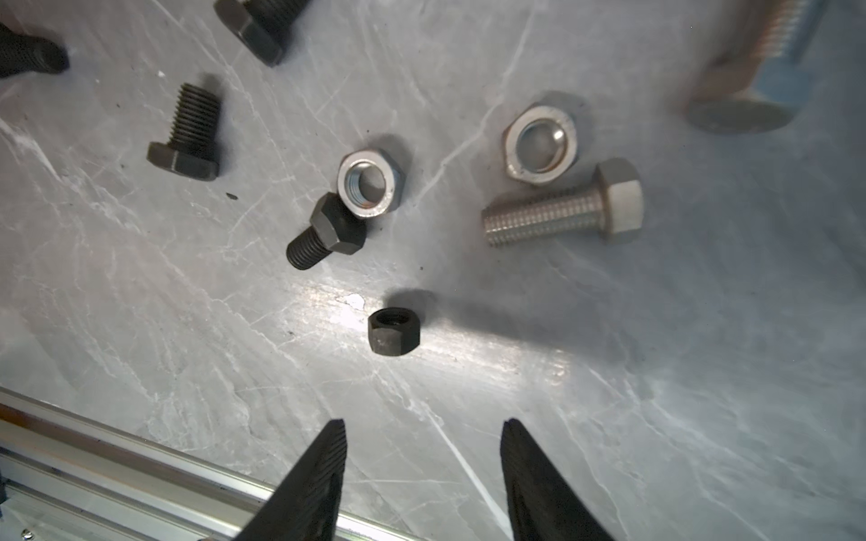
The silver nut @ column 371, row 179 stays put; if you carried the silver screw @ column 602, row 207 there, would you move it right or left across the image?
A: left
B: right
Answer: A: left
For the gripper to avoid the silver nut, is the correct image-space direction down or up?
A: down
B: up
Answer: A: down
